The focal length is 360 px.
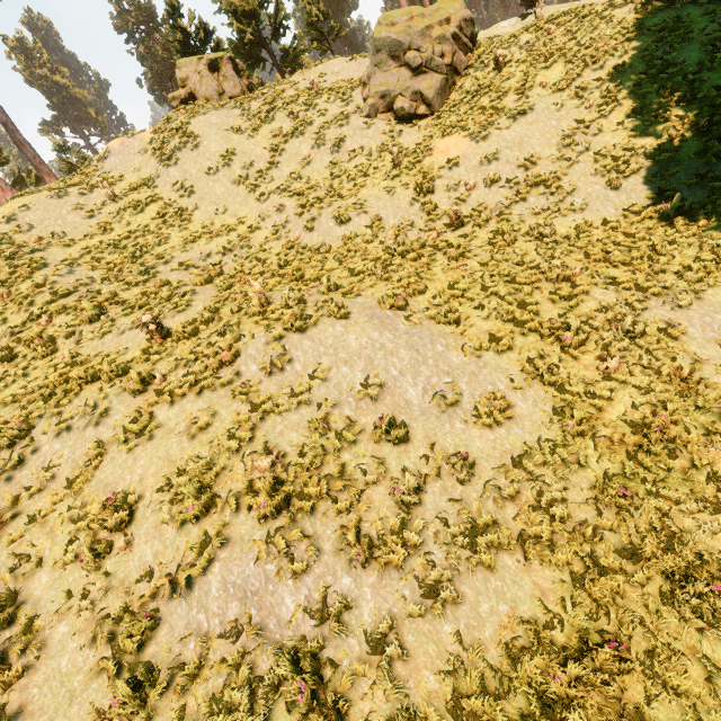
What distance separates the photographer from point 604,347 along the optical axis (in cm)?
766

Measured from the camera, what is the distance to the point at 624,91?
1241cm

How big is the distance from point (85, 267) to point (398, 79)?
14314mm

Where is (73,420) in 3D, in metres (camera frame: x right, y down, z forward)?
(-6.02, 1.27, 7.57)

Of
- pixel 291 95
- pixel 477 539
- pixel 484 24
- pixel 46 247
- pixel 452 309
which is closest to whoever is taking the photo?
pixel 477 539

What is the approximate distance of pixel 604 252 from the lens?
392 inches

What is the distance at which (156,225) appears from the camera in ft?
48.1

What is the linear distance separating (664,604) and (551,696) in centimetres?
205

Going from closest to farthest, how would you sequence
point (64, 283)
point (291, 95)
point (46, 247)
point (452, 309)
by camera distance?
point (452, 309)
point (64, 283)
point (46, 247)
point (291, 95)

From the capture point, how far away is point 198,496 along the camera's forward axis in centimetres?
579

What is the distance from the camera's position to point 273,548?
17.5 feet

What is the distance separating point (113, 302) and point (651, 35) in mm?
20540

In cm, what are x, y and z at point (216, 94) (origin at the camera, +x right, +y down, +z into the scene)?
(-766, -1420, 1922)

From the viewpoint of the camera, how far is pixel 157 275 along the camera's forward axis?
12555mm

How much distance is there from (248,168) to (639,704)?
1853 cm

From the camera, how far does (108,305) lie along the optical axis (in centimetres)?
1114

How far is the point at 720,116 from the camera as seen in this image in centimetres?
1080

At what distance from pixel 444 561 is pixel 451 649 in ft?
3.37

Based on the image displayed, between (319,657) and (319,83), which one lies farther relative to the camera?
(319,83)

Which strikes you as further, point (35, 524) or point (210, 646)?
point (35, 524)

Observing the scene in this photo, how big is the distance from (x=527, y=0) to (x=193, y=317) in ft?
98.2

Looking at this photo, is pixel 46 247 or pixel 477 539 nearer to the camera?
pixel 477 539

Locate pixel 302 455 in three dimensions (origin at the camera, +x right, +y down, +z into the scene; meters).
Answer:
(-1.02, 1.68, 6.35)
